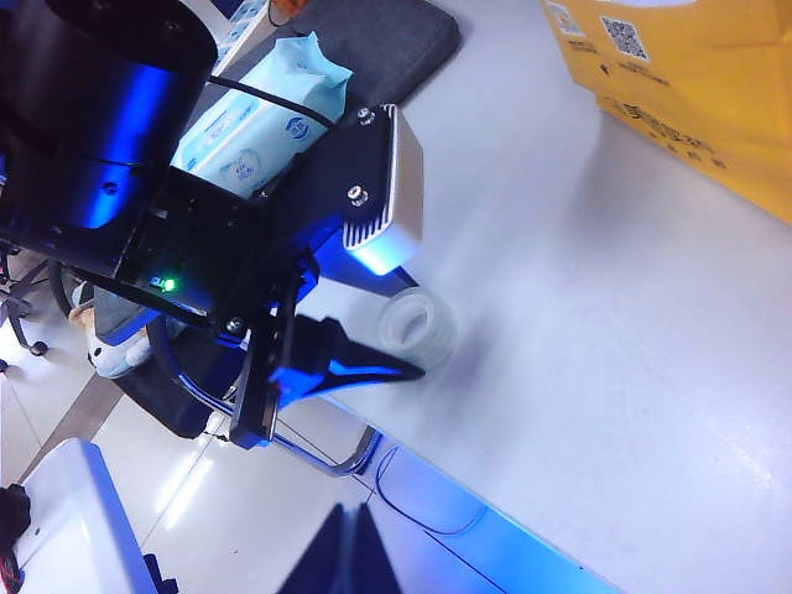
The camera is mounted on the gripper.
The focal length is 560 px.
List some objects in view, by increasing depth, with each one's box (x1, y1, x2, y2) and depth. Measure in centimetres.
- yellow paper package: [542, 0, 792, 223], 20.1 cm
- light blue tissue pack: [172, 32, 353, 198], 45.2 cm
- dark gray cushion: [192, 0, 460, 121], 48.2 cm
- dark gray cushion: [114, 328, 245, 438], 99.0 cm
- plush toy: [69, 306, 151, 379], 105.7 cm
- black office chair: [0, 243, 48, 372], 281.9 cm

